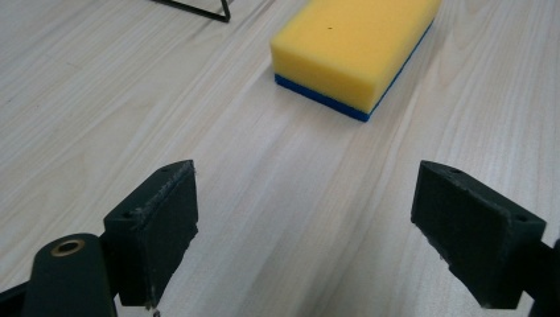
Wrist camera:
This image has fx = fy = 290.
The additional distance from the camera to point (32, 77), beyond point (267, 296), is 9 cm.
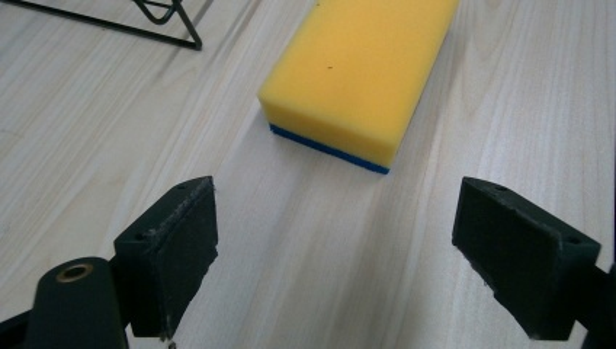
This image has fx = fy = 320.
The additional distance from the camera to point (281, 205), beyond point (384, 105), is 2 cm.
